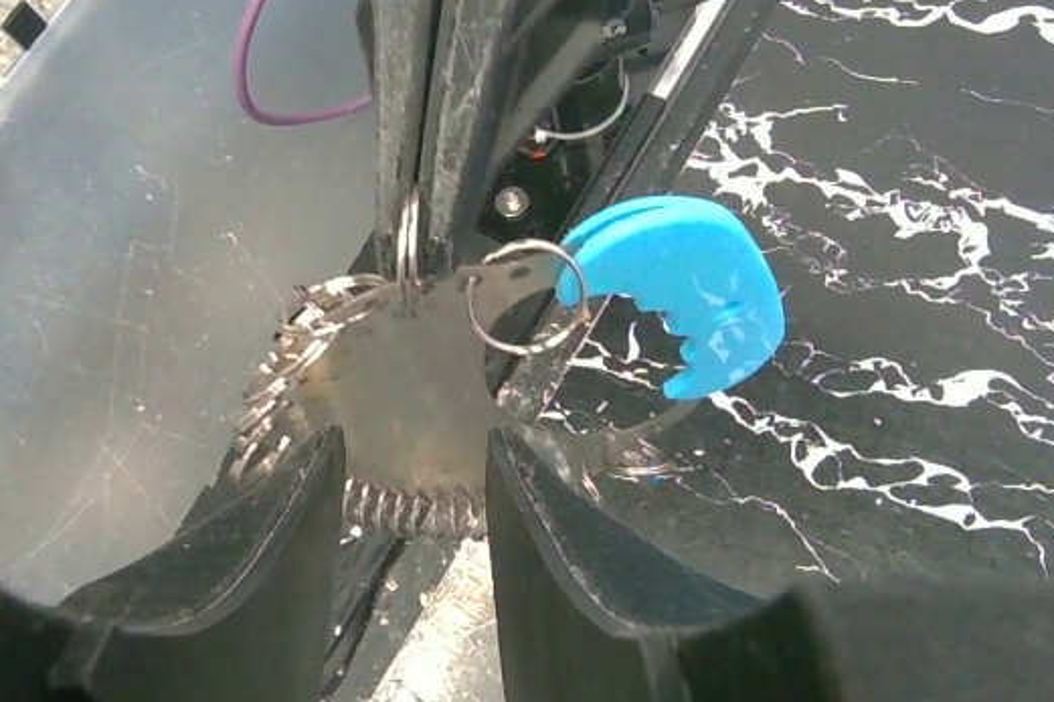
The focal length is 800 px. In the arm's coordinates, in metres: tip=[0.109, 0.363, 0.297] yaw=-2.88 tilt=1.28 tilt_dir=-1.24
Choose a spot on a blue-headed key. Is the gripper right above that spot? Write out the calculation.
Blue-headed key: pixel (674, 253)
Where the gripper would land: (416, 450)
Gap right in the image ≈ 0.051 m
Gap up in the image ≈ 0.035 m
Image right, in the arm's axes = (cos(yaw), sin(yaw)) = (cos(-2.88), sin(-2.88)) = (-0.966, -0.259)
Image up, in the arm's axes = (-sin(yaw), cos(yaw)) = (0.259, -0.966)
Move = gap right · image right + gap up · image up = 0.051 · (-0.966, -0.259) + 0.035 · (0.259, -0.966) = (-0.040, -0.047) m
Target = tip + move = (0.109, 0.363) + (-0.040, -0.047) = (0.069, 0.316) m
Length of the move = √((-0.040)² + (-0.047)²) = 0.062 m
Lined up (within 0.02 m)? 0.062 ≥ 0.02, so no
